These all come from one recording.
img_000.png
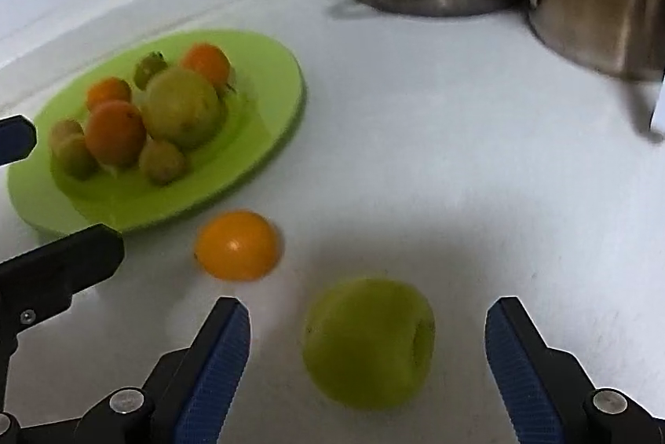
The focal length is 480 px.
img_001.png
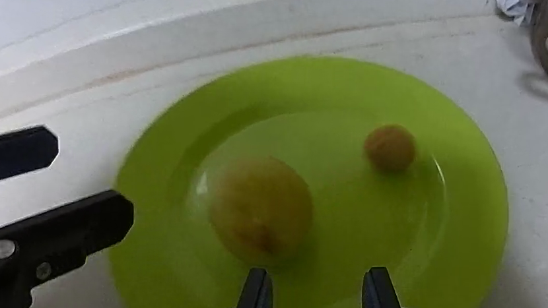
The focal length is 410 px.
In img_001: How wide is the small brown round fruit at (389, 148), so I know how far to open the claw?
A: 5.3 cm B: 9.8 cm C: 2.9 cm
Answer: C: 2.9 cm
